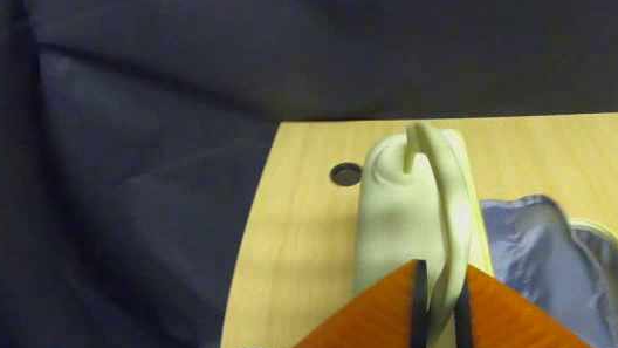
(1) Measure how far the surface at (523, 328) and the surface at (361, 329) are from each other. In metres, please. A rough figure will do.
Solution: 0.04 m
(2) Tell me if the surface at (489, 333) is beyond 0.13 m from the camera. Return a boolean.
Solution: false
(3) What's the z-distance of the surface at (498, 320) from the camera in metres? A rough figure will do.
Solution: 0.09 m
